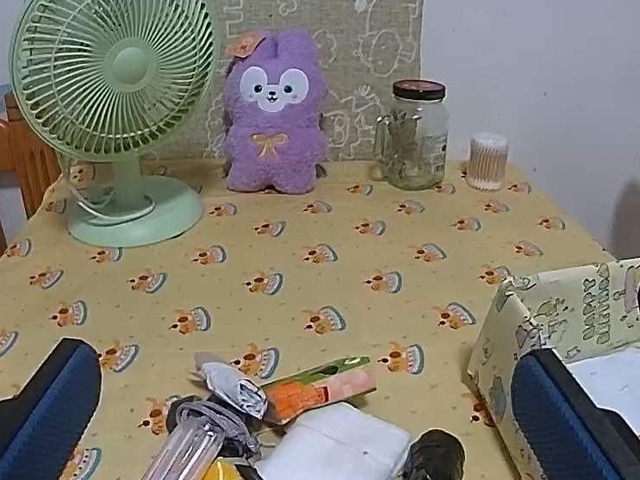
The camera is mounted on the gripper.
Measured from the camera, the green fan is 17.6 inches away.
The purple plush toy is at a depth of 26.8 inches.
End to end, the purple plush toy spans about 8.6 inches.
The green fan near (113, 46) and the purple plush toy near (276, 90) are 10.7 inches apart.
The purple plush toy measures 4.7 inches across.
